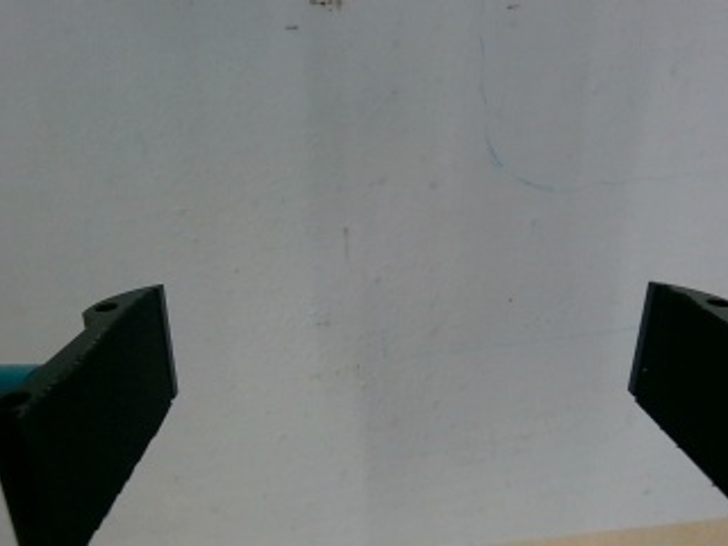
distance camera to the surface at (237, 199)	21.1 cm.
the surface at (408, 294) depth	23.0 cm.
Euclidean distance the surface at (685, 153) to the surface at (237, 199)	19.8 cm.
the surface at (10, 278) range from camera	21.4 cm.
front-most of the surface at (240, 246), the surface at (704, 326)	The surface at (704, 326).
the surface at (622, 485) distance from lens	27.0 cm.
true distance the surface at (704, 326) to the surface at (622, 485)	22.9 cm.
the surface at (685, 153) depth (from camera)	22.1 cm.
